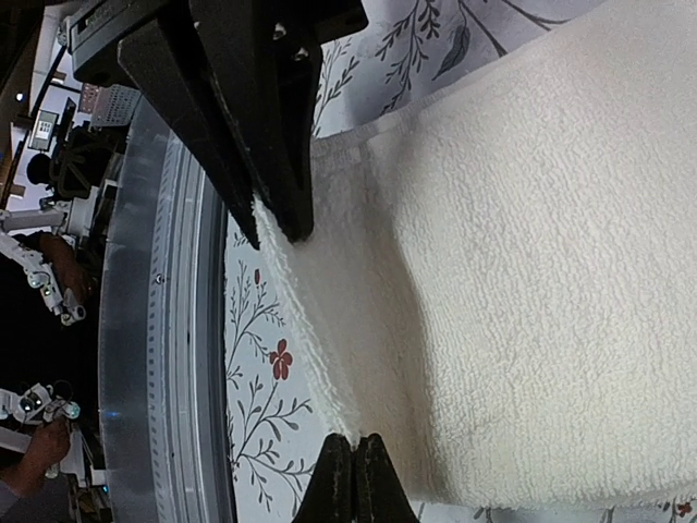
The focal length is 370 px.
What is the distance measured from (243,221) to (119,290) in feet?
1.60

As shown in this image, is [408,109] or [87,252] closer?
[408,109]

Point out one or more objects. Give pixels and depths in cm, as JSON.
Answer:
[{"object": "towel", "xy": [523, 272], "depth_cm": 8.8}]

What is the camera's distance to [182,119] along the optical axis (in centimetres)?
9.1

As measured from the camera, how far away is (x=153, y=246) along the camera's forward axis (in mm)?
351

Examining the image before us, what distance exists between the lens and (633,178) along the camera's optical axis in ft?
0.23

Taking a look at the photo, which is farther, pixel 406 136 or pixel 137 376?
pixel 137 376

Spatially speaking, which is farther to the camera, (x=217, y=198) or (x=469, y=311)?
(x=217, y=198)

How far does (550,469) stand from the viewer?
71 mm

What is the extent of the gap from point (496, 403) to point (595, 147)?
0.231 ft

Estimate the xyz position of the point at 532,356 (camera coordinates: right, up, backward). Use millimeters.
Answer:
(45, -24, -82)

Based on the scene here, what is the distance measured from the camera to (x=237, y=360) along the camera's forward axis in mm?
198

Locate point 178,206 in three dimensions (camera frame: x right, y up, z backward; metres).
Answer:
(-0.157, 0.048, -0.313)

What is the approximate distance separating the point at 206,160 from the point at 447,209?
7.2 cm

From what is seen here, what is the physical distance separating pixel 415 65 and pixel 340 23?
0.121ft

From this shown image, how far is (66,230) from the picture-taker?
815mm

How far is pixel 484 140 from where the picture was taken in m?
0.10

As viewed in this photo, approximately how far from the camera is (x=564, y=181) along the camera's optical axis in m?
0.08
